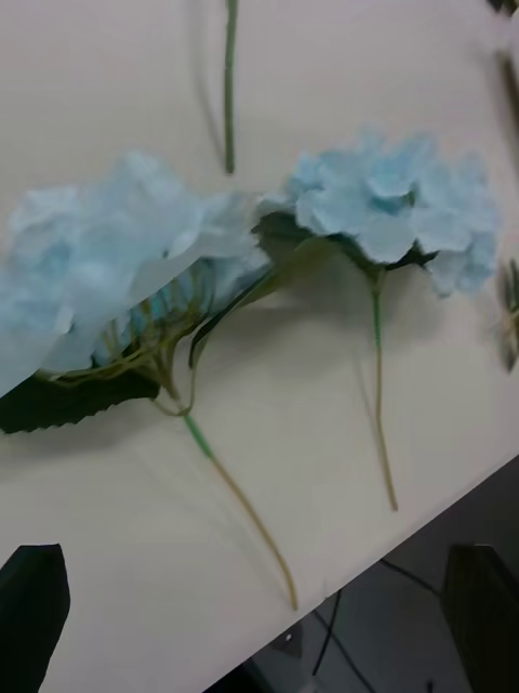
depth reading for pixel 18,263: 15.0 cm
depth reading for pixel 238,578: 27.1 cm
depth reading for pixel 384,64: 39.8 cm
